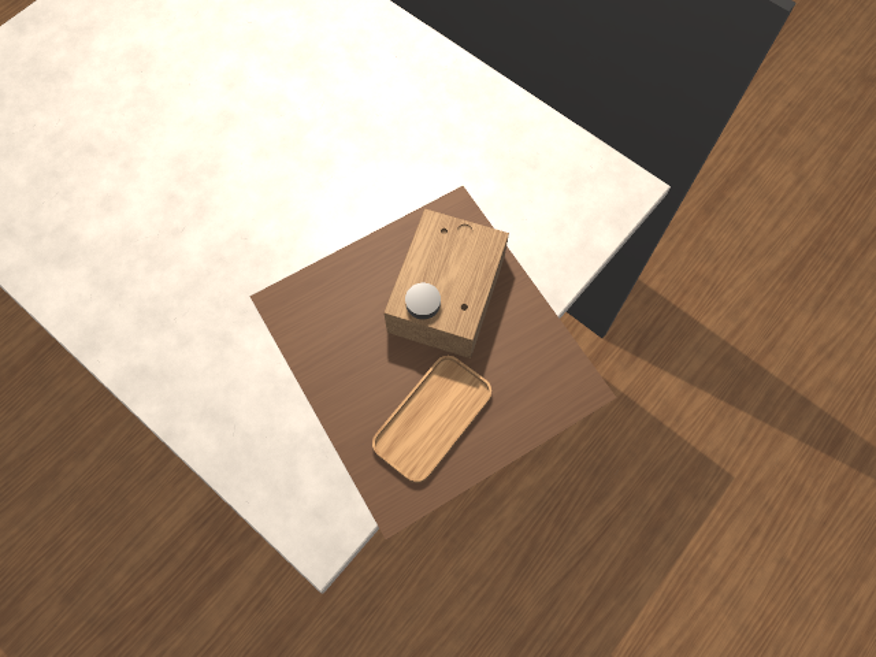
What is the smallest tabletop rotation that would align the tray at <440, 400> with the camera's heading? 38°
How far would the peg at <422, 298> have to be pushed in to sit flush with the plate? 0.7 inches
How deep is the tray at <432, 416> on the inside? 0.4 inches
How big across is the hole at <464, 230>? 1.0 inches
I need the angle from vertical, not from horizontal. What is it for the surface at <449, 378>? 90°
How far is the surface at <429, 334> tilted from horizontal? 90°
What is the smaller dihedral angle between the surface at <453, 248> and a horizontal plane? 0°
